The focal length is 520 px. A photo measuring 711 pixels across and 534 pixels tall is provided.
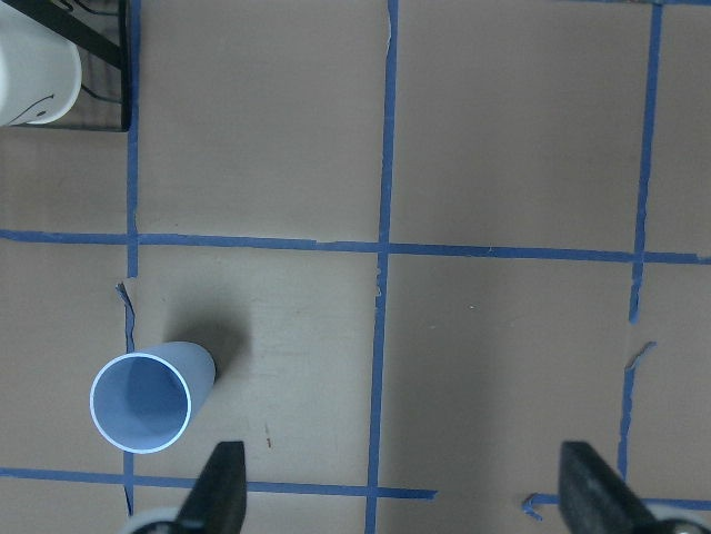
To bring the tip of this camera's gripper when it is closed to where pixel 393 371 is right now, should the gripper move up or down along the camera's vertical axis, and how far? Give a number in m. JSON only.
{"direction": "down", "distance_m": 0.041}

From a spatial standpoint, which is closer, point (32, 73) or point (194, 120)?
point (32, 73)

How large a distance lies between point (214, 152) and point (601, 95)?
1.197 feet

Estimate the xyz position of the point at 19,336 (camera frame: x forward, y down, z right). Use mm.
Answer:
(505, 66, -333)

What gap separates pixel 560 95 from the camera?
47.7 cm

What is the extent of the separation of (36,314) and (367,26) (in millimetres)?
422

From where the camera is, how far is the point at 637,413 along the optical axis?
1.618 ft

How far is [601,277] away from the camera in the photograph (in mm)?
487

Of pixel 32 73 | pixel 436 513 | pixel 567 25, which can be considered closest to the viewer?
pixel 32 73

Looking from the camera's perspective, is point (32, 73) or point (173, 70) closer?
point (32, 73)

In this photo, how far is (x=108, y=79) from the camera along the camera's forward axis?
47.8 centimetres

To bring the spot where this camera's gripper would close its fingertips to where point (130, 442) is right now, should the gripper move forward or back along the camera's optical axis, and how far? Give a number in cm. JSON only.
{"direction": "forward", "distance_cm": 25.6}

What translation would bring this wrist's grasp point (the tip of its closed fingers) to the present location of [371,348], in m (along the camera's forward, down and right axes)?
(0.337, 0.019, 0.000)

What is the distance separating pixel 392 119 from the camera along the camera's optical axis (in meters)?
0.483

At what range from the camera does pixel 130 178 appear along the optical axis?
492mm

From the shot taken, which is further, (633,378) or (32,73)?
(633,378)

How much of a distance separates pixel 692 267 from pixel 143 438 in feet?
1.687

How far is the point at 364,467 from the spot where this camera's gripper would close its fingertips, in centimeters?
37.1

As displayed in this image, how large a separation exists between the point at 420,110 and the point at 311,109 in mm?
102

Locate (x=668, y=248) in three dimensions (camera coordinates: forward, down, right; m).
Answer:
(0.483, -0.019, 0.291)

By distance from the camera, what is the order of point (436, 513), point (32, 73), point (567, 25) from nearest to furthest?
point (32, 73), point (567, 25), point (436, 513)

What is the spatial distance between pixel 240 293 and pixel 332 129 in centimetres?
17.9

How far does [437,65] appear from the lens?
18.83 inches

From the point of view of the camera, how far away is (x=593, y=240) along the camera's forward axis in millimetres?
485

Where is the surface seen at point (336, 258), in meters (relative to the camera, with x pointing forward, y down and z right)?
(0.492, -0.010, -0.021)

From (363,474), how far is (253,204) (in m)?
0.283

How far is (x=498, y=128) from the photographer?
0.481 m
